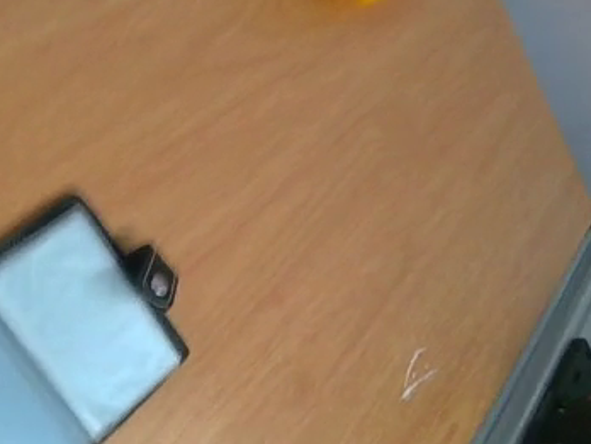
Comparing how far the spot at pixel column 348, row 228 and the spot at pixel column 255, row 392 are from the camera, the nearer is the spot at pixel column 255, row 392.
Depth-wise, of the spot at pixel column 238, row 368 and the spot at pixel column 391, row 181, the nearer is the spot at pixel column 238, row 368.
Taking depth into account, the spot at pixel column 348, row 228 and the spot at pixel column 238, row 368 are 13.7 centimetres apart.
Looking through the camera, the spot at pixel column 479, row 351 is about 54.6 centimetres away.
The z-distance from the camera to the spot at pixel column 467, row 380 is 52.7 centimetres.
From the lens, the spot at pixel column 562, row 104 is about 76.6 centimetres away.
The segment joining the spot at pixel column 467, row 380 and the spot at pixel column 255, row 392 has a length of 21.6 centimetres.
